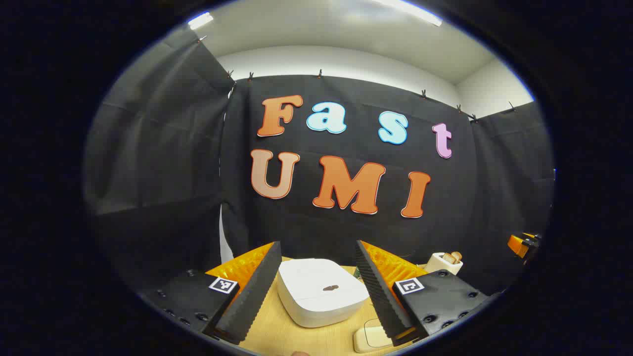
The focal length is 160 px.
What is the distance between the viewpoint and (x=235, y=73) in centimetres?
94.4

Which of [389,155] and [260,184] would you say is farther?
[260,184]

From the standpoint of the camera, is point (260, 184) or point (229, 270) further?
point (260, 184)

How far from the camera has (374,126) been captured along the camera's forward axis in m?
0.842

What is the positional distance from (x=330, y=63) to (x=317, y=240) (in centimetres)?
141.5

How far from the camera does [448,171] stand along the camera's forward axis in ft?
2.558

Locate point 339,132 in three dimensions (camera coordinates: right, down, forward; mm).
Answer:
(125, -310, 863)

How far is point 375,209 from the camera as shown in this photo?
82.6 centimetres

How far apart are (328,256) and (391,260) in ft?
2.921

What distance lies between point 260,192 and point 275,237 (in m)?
0.333

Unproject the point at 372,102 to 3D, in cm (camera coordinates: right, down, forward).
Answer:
(34.8, -55.8, 84.4)

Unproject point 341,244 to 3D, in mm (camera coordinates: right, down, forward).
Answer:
(143, 427, 848)

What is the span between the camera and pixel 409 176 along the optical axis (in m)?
0.814

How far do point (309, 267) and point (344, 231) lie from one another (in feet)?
1.384

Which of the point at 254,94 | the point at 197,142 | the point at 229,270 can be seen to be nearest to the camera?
the point at 229,270

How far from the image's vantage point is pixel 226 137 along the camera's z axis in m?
0.951

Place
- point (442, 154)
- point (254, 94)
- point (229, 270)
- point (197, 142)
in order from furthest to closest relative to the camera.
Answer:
point (254, 94), point (442, 154), point (197, 142), point (229, 270)

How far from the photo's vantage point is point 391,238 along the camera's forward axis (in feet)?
2.680

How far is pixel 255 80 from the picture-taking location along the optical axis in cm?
92.8

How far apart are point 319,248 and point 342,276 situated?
18.90 inches

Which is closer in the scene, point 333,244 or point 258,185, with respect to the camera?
point 333,244

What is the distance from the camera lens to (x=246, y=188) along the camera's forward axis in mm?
975

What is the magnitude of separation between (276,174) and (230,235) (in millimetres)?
633
